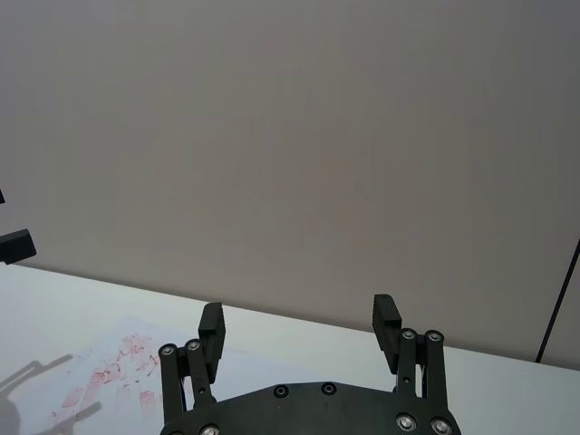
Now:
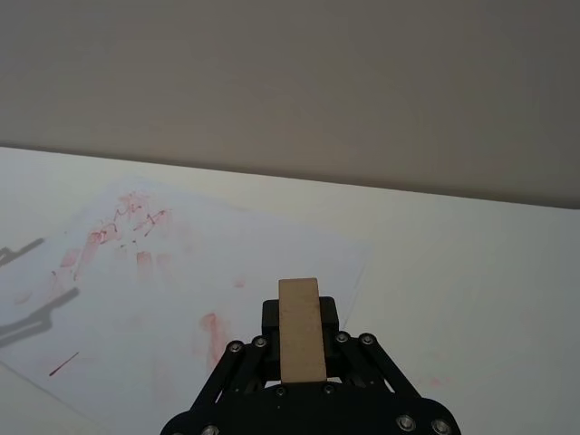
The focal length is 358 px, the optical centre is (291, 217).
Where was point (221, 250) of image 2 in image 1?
[218, 391]
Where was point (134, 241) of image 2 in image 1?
[137, 381]
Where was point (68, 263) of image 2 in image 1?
[70, 402]
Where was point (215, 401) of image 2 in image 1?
on the gripper
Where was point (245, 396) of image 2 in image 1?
on the gripper
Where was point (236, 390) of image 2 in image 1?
on the gripper
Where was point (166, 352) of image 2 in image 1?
out of view
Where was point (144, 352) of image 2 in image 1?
out of view
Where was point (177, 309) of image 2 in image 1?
out of view
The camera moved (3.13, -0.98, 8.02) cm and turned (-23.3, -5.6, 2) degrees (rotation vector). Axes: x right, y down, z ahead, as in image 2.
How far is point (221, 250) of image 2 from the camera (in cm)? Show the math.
Match in image 1: (218, 391)
Lens distortion: small
Corrected for the turn = (218, 391) rotated by (23.3, 5.6, -2) degrees = (263, 234)
Disparity in x = 263 − 221 = 42 px
Pixels from centre = 263 − 291 = -28 px
Depth = (focal length × move right − pixels from centre × move ahead) ÷ disparity = (358 × 3.13 − (-28) × 8.02) ÷ 42 = (1120.54 − (-224.56)) ÷ 42 = 1345.1 ÷ 42 = 32.0 cm
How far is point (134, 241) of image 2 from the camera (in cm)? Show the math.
Match in image 1: (137, 381)
Lens distortion: small
Corrected for the turn = (137, 381) rotated by (23.3, 5.6, -2) degrees = (192, 226)
Disparity in x = 192 − 134 = 58 px
Pixels from centre = 192 − 291 = -99 px
Depth = (focal length × move right − pixels from centre × move ahead) ÷ disparity = (358 × 3.13 − (-99) × 8.02) ÷ 58 = (1120.54 − (-793.98)) ÷ 58 = 1914.52 ÷ 58 = 33.0 cm
